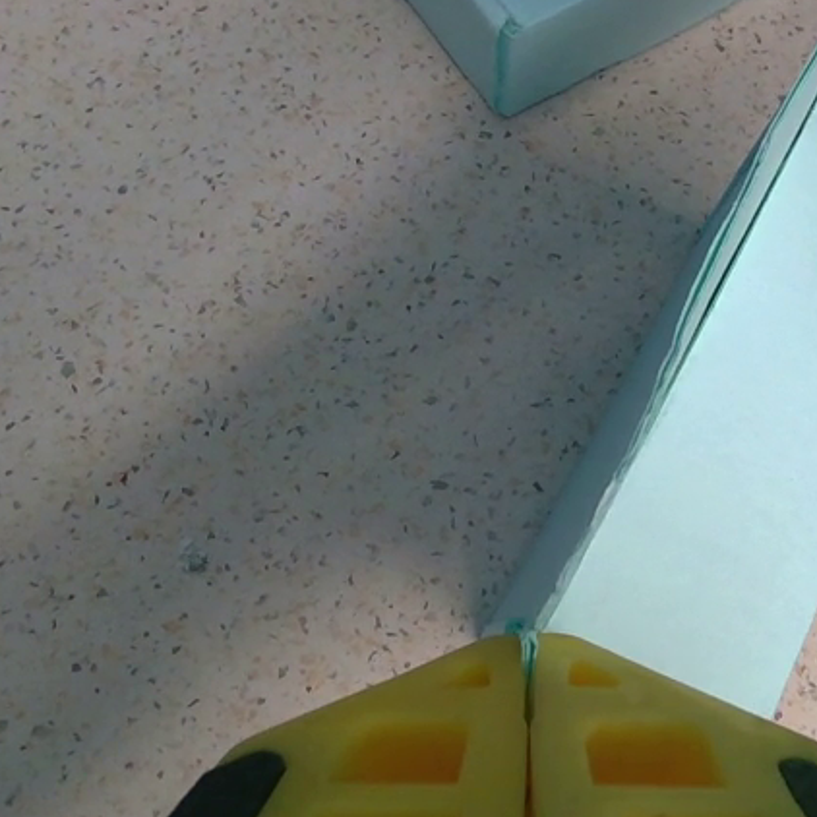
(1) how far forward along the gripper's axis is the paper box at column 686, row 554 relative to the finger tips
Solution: Roughly 1.1 in ahead of the tips.
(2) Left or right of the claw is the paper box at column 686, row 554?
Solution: That's right.
